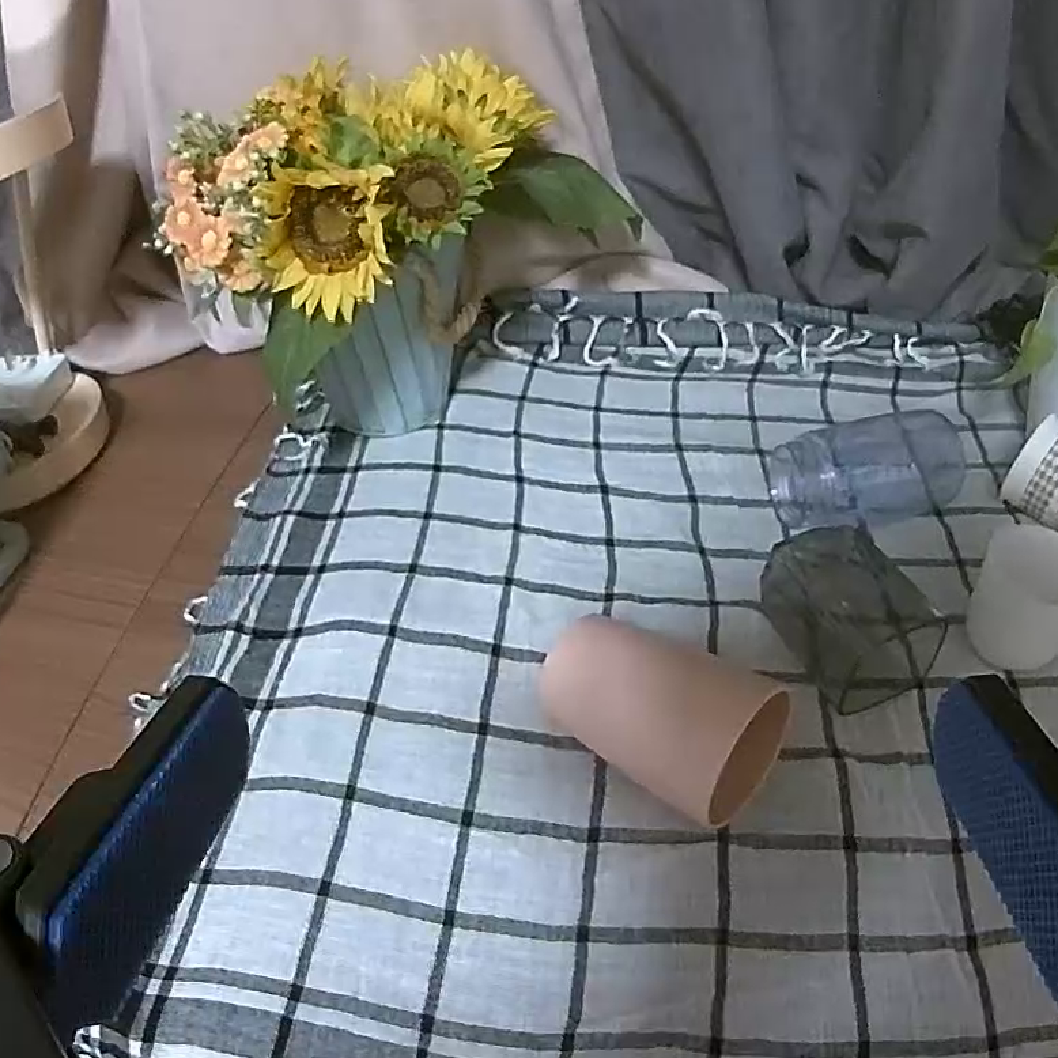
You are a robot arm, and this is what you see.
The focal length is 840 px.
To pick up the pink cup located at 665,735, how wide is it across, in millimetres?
68 millimetres.
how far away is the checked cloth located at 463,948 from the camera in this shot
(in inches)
12.1 inches.
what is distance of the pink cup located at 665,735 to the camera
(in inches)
13.4 inches.
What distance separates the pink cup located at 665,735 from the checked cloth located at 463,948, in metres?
0.130 metres.
